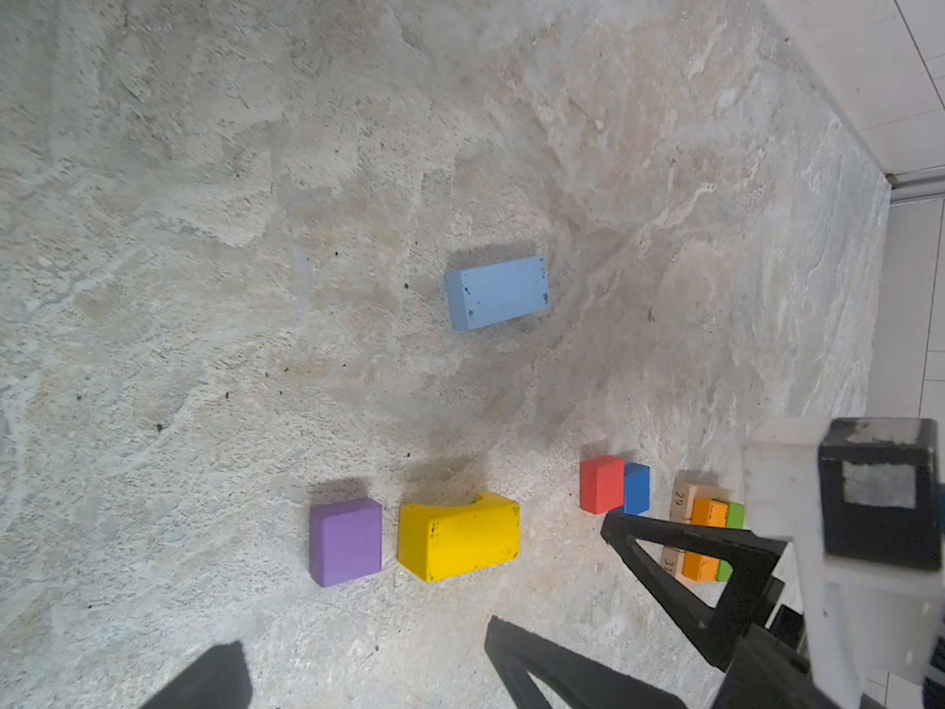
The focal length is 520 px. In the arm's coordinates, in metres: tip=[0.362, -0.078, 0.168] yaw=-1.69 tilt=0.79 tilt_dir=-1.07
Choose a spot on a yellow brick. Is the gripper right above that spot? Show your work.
Yellow brick: at (454, 540)
Where the gripper would land: (239, 491)
Error right in the picture ≈ 0.088 m
Error up in the picture ≈ -0.032 m
Picture right, in the arm's axes = (cos(yaw), sin(yaw)) = (cos(-1.69), sin(-1.69)) = (-0.119, -0.993)
Picture up, in the arm's axes = (-sin(yaw), cos(yaw)) = (0.993, -0.119)
Move = error right × picture right + error up × picture up = 0.088 × (-0.119, -0.993) + (-0.032) × (0.993, -0.119) = (-0.042, -0.084) m
Goal = tip + move = (0.362, -0.078) + (-0.042, -0.084) = (0.320, -0.162) m
Distance to move = √((-0.042)² + (-0.084)²) = 0.094 m
Lined up (within 0.02 m)? 0.094 ≥ 0.02, so no
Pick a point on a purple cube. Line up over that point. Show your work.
Purple cube: at (345, 524)
Where the gripper would land: (239, 491)
Error right in the picture ≈ 0.039 m
Error up in the picture ≈ -0.017 m
Picture right, in the arm's axes = (cos(yaw), sin(yaw)) = (cos(-1.69), sin(-1.69)) = (-0.119, -0.993)
Picture up, in the arm's axes = (-sin(yaw), cos(yaw)) = (0.993, -0.119)
Move = error right × picture right + error up × picture up = 0.039 × (-0.119, -0.993) + (-0.017) × (0.993, -0.119) = (-0.022, -0.037) m
Goal = tip + move = (0.362, -0.078) + (-0.022, -0.037) = (0.340, -0.115) m
Distance to move = √((-0.022)² + (-0.037)²) = 0.043 m
Lined up before moving (within 0.02 m)? 0.043 ≥ 0.02, so no
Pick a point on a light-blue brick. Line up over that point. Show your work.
Light-blue brick: at (495, 293)
Where the gripper would land: (239, 491)
Error right in the picture ≈ 0.122 m
Error up in the picture ≈ 0.082 m
Picture right, in the arm's axes = (cos(yaw), sin(yaw)) = (cos(-1.69), sin(-1.69)) = (-0.119, -0.993)
Picture up, in the arm's axes = (-sin(yaw), cos(yaw)) = (0.993, -0.119)
Move = error right × picture right + error up × picture up = 0.122 × (-0.119, -0.993) + 0.082 × (0.993, -0.119) = (0.067, -0.131) m
Goal = tip + move = (0.362, -0.078) + (0.067, -0.131) = (0.429, -0.209) m
Distance to move = √(0.067² + (-0.131)²) = 0.147 m
Lined up before moving (within 0.02 m)? 0.147 ≥ 0.02, so no
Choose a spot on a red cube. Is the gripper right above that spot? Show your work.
Red cube: at (604, 468)
Where the gripper would land: (239, 491)
Error right in the picture ≈ 0.218 m
Error up in the picture ≈ -0.019 m, ignoring height (the point only appears above the landing spot because of the viewpoint)
Picture right, in the arm's axes = (cos(yaw), sin(yaw)) = (cos(-1.69), sin(-1.69)) = (-0.119, -0.993)
Picture up, in the arm's axes = (-sin(yaw), cos(yaw)) = (0.993, -0.119)
Move = error right × picture right + error up × picture up = 0.218 × (-0.119, -0.993) + (-0.019) × (0.993, -0.119) = (-0.045, -0.214) m
Goal = tip + move = (0.362, -0.078) + (-0.045, -0.214) = (0.317, -0.292) m
Distance to move = √((-0.045)² + (-0.214)²) = 0.219 m
Lined up (within 0.02 m)? 0.219 ≥ 0.02, so no
